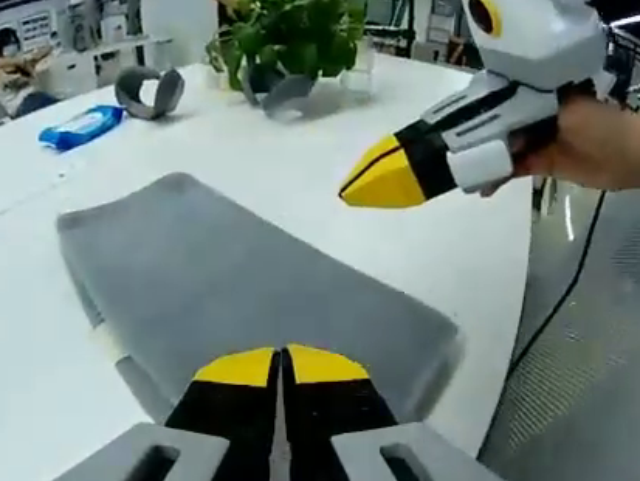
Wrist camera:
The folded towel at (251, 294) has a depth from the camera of 0.266 meters.
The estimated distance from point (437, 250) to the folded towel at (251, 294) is 0.191 meters.
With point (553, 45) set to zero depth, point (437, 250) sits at 0.225 meters.
